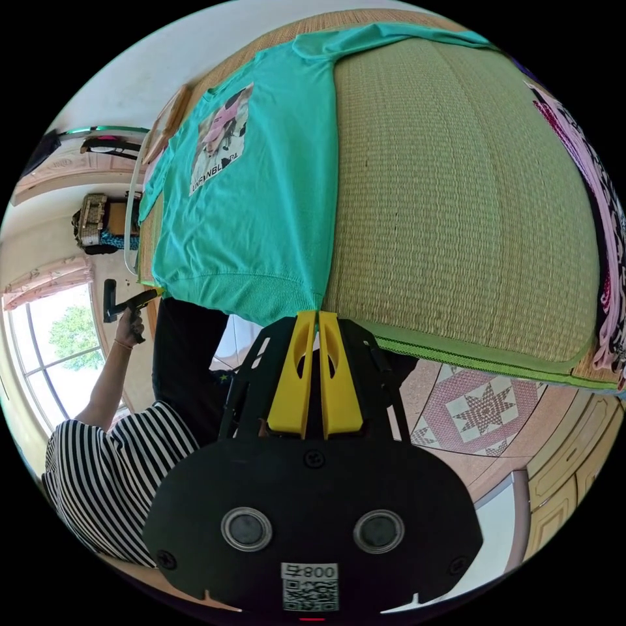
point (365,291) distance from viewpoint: 21.7 cm.
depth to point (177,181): 40.8 cm.
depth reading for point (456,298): 16.6 cm.
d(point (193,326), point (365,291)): 56.3 cm.
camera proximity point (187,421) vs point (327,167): Point (327,167).
